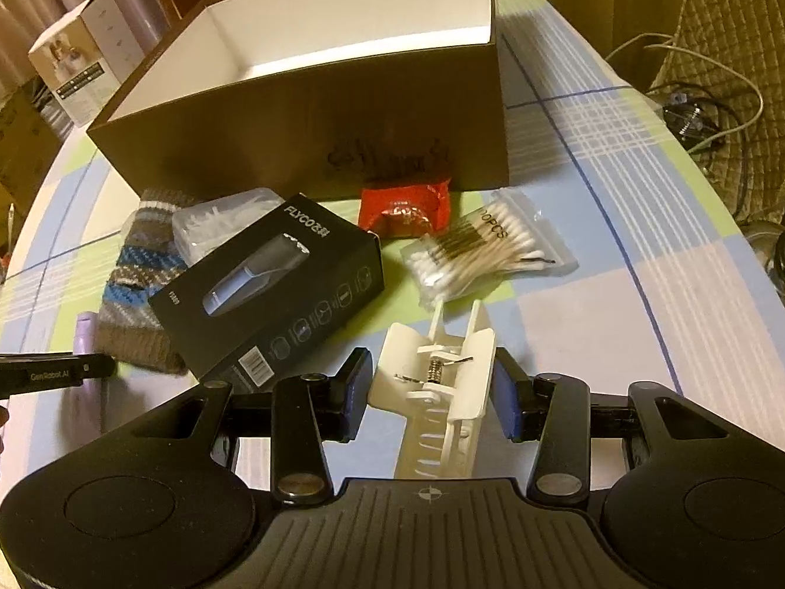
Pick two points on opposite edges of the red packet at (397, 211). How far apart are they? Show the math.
Real size ≈ 6.3 cm
Edges: (357, 218), (451, 203)
Apparent size = √((451 - 357)² + (218 - 203)²) = 95 px
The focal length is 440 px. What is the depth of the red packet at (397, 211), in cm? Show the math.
Depth = focal length × real size / apparent size = 440 × 6.3 / 95 = 29.2 cm
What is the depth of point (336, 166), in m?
0.30
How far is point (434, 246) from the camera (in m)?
0.26
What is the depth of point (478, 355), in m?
0.13
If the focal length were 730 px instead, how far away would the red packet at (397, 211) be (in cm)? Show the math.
Depth = focal length × real size / apparent size = 730 × 6.3 / 95 = 48.4 cm
